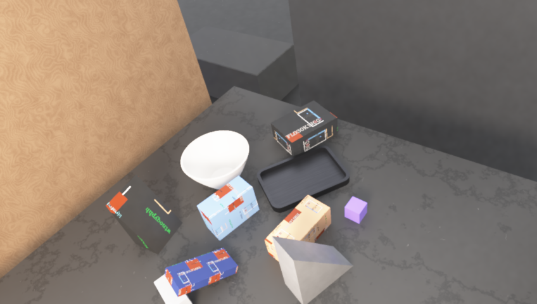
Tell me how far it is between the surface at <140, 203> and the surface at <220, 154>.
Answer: About 20.4 cm.
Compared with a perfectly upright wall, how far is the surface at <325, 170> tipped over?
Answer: About 90°.
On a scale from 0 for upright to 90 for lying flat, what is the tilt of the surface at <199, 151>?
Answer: About 26°.
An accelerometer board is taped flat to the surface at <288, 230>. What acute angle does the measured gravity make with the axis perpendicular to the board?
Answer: About 0°.
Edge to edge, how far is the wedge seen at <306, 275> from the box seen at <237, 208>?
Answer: About 14.5 cm.
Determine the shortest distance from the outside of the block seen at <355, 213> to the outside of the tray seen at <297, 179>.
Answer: About 4.8 cm.
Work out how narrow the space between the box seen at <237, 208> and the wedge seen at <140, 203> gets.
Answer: About 5.4 cm.
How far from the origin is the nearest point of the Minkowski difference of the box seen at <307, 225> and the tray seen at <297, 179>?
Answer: About 2.0 cm.
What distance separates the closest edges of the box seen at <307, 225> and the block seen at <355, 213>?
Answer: About 2.8 cm.
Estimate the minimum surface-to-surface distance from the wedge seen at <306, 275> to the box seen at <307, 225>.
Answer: About 1.2 cm.
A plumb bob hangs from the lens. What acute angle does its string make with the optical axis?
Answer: About 47°.
